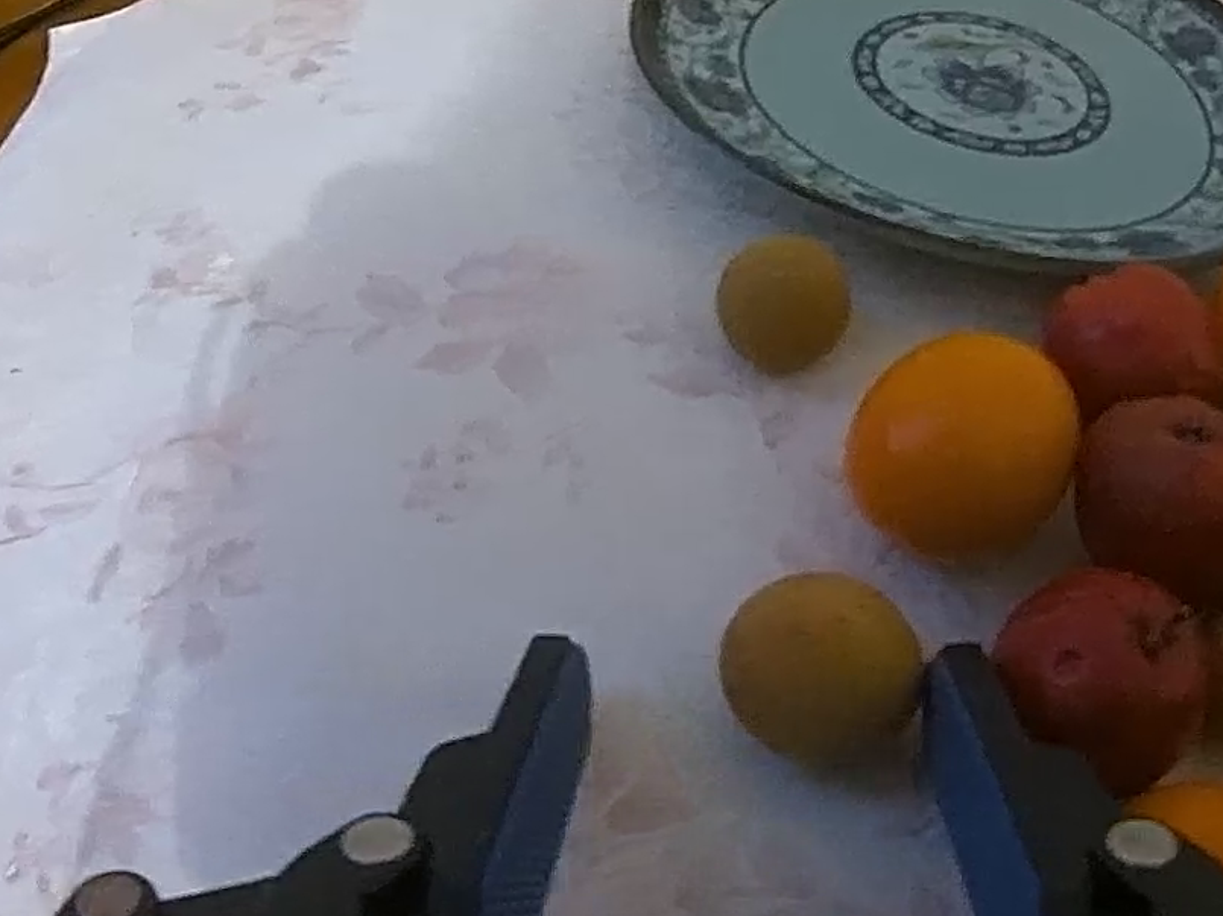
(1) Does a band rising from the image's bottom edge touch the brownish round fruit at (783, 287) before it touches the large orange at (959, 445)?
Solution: no
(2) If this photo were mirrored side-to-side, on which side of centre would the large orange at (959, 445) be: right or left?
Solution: left
